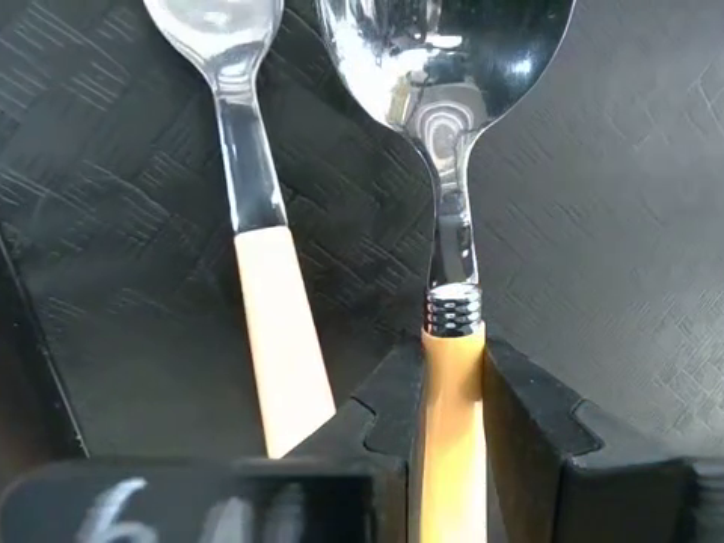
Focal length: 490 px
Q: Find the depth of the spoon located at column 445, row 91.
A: ~8.7 cm
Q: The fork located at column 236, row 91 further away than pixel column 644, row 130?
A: no
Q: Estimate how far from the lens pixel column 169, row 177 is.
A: ~9.5 cm
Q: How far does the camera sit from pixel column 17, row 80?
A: ~8.5 cm
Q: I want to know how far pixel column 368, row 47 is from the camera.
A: ~8.5 cm
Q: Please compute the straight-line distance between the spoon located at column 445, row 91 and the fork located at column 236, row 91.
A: ~3.6 cm
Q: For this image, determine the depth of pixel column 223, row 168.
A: ~9.7 cm
